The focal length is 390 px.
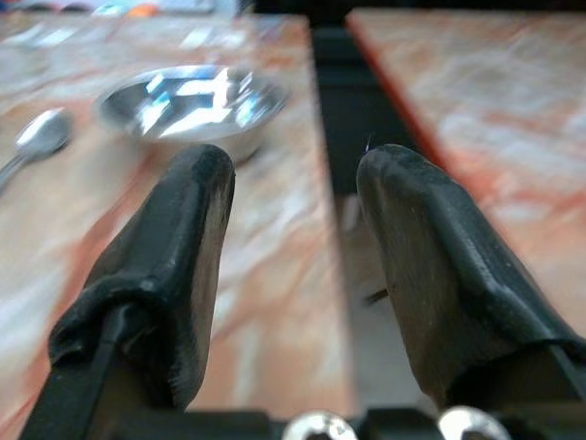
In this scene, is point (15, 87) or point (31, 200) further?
point (15, 87)

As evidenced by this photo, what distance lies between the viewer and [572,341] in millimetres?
61

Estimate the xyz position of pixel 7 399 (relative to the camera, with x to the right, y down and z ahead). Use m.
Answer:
(-0.114, 0.072, 0.156)

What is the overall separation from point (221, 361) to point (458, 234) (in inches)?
5.47

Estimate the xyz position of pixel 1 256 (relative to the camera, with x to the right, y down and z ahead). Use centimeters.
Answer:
(-16.6, 2.1, 22.1)

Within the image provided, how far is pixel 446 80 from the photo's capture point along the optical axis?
45.1 centimetres

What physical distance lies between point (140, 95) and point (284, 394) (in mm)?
273

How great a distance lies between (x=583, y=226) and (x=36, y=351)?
0.993 feet

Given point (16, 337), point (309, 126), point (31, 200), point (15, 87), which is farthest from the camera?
point (15, 87)

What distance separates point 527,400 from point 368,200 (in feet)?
0.165

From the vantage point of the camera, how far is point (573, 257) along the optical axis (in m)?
0.218

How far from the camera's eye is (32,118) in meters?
0.374

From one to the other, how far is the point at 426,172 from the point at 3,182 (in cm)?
31.5

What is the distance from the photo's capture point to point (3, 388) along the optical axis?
0.524 feet

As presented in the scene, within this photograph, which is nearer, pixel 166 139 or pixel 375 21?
pixel 166 139

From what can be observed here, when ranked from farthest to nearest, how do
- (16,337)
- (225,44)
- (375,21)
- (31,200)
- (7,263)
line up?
(375,21) > (225,44) > (31,200) > (7,263) > (16,337)

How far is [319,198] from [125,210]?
13.0cm

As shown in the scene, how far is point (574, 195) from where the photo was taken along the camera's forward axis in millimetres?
265

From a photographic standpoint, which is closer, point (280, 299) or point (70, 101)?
point (280, 299)

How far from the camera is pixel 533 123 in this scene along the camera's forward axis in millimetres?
359

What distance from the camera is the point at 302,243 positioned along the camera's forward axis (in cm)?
23.6

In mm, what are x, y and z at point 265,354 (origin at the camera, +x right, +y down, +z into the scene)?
(-13, 60, 175)

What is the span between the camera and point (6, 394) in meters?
0.158
